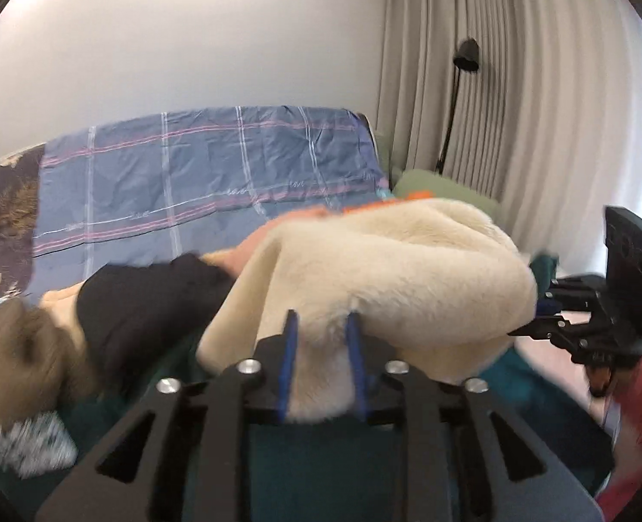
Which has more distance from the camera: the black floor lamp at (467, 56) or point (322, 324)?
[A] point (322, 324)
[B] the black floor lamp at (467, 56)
[B] the black floor lamp at (467, 56)
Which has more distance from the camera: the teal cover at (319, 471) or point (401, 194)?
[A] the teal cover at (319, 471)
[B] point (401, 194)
[B] point (401, 194)
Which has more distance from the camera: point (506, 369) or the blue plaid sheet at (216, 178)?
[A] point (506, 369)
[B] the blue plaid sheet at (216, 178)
[B] the blue plaid sheet at (216, 178)
